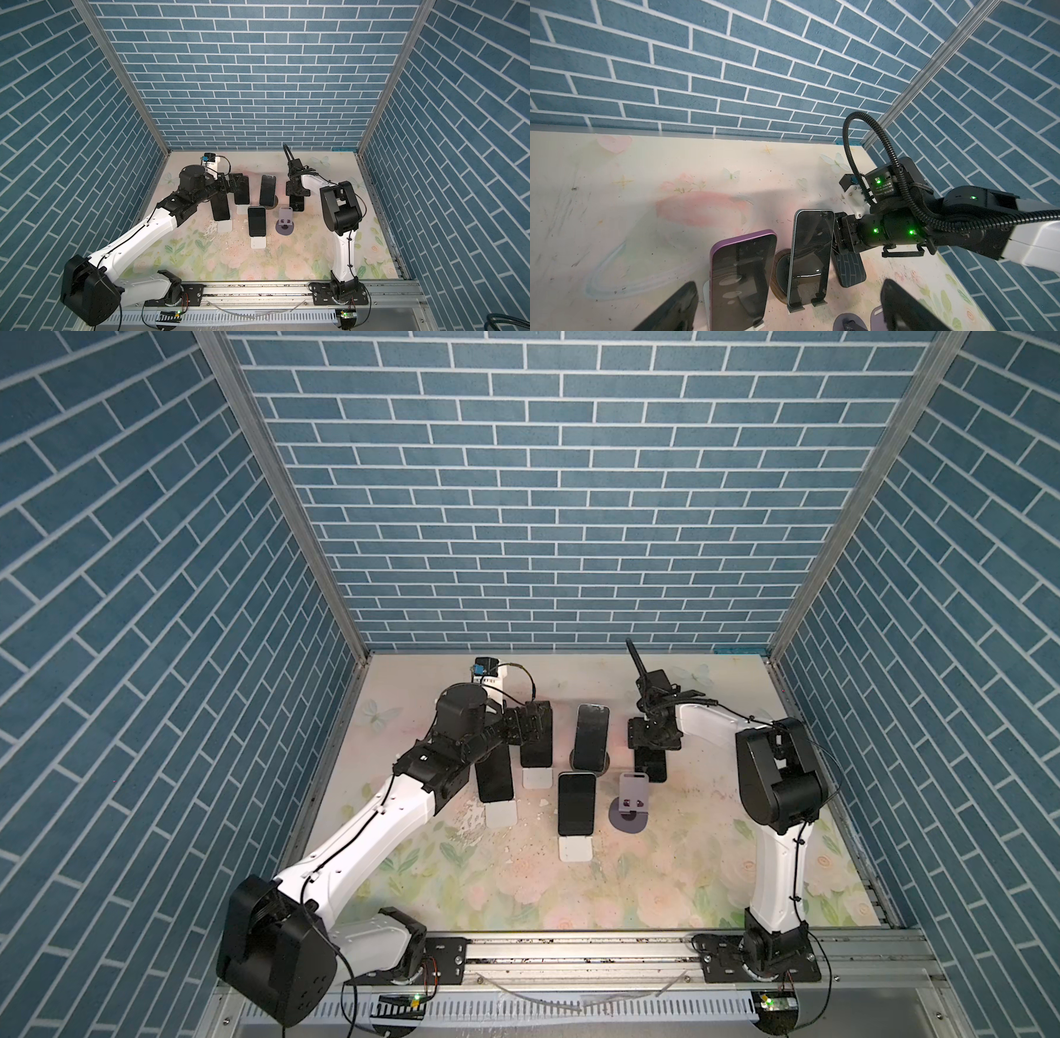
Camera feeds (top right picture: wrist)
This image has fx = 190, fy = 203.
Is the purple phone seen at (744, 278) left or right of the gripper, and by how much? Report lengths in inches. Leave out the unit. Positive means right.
-1.9
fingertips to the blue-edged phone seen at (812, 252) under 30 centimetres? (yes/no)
Yes.
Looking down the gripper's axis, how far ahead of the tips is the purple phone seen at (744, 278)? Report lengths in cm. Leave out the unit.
7.3
